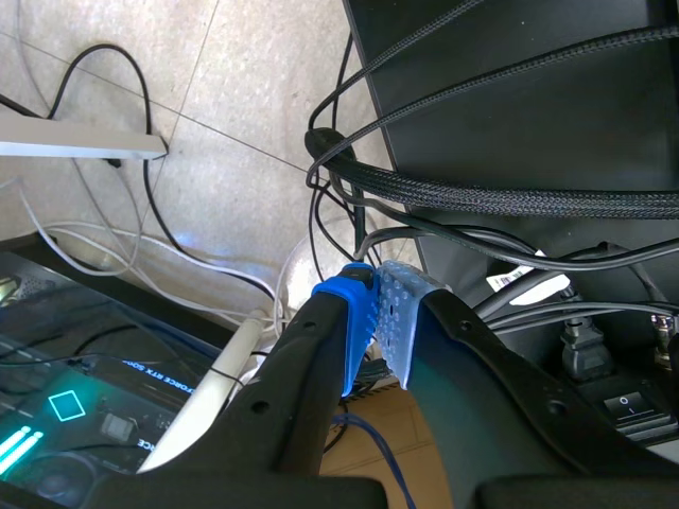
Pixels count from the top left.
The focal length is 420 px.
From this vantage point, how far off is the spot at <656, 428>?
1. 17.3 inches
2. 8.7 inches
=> 2. 8.7 inches
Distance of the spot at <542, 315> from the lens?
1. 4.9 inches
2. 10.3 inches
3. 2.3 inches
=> 2. 10.3 inches
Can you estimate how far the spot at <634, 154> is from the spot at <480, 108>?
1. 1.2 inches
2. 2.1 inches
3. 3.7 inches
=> 3. 3.7 inches
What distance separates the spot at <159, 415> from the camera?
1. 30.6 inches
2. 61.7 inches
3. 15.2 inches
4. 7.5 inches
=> 1. 30.6 inches
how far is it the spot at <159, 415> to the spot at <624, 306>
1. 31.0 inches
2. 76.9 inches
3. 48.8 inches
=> 1. 31.0 inches
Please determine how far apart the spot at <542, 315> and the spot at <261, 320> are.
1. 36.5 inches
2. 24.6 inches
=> 2. 24.6 inches
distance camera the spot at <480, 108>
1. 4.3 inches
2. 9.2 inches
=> 2. 9.2 inches
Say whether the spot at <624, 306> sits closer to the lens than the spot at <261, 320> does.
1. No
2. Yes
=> 2. Yes
